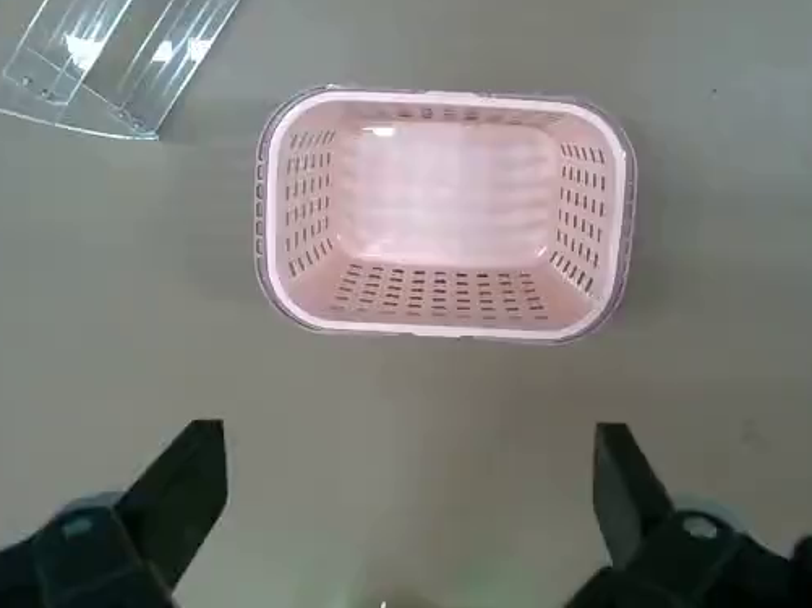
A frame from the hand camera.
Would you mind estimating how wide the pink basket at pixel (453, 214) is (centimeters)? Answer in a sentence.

From the image, the width of the pink basket at pixel (453, 214) is estimated at 19.7 centimeters.

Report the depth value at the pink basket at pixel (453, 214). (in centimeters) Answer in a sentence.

From the lens, the pink basket at pixel (453, 214) is about 67.1 centimeters away.

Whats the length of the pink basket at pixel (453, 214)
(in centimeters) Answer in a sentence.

The real-world length of the pink basket at pixel (453, 214) comes to approximately 29.6 centimeters.

